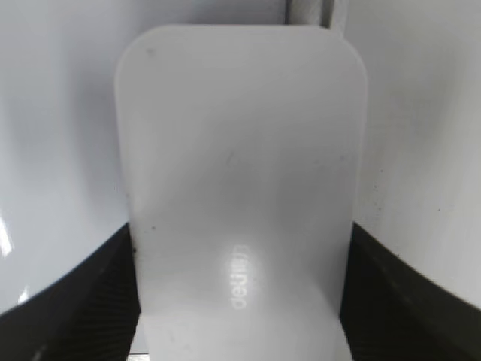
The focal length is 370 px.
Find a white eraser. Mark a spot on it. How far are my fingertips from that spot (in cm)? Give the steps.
Where the fingertips would meet: pixel (238, 244), depth ≈ 12.1 cm
White eraser: pixel (240, 165), depth ≈ 9.6 cm
Ahead = object depth - fingertip depth = 9.6 - 12.1 = -2.5 cm
Right of the fingertips ≈ 0.1 cm
Down from the fingertips ≈ -2.6 cm
Distance = √(ahead² + right² + down²) = √((-2.5)² + 0.1² + (-2.6)²) = 3.6 cm
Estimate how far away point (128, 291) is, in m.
0.10
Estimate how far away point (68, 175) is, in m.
0.13
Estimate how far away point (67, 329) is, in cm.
6.5
